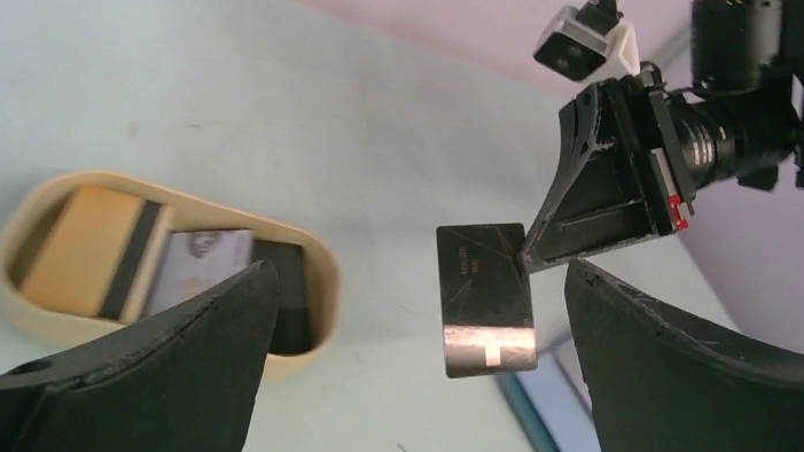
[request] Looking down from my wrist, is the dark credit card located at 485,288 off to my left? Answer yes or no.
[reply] No.
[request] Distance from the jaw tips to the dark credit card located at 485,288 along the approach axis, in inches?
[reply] 2.4 in.
